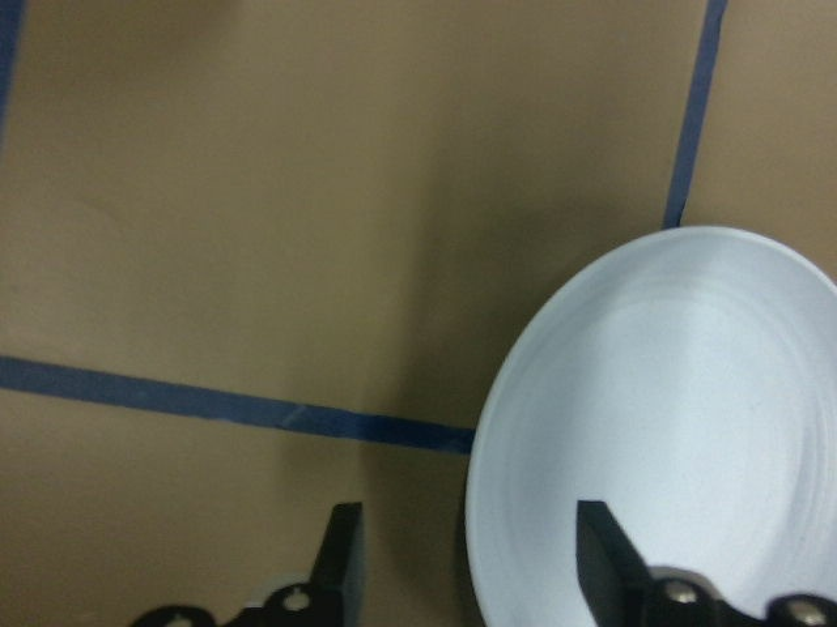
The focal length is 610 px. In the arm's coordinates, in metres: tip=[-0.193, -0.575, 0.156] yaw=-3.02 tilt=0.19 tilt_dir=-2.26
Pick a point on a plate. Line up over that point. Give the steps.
Plate: pixel (667, 392)
Going straight down, the gripper lands at: (433, 476)
Offset right in the image ≈ 0.098 m
Offset up in the image ≈ 0.026 m
Image right, in the arm's axes = (cos(yaw), sin(yaw)) = (cos(-3.02), sin(-3.02)) = (-0.993, -0.121)
Image up, in the arm's axes = (-sin(yaw), cos(yaw)) = (0.121, -0.993)
Move = offset right × image right + offset up × image up = 0.098 × (-0.993, -0.121) + 0.026 × (0.121, -0.993) = (-0.094, -0.038) m
Target = tip + move = (-0.193, -0.575) + (-0.094, -0.038) = (-0.287, -0.613) m
Length of the move = √((-0.094)² + (-0.038)²) = 0.101 m
Lined up to begin with (within 0.02 m)? 0.101 ≥ 0.02, so no
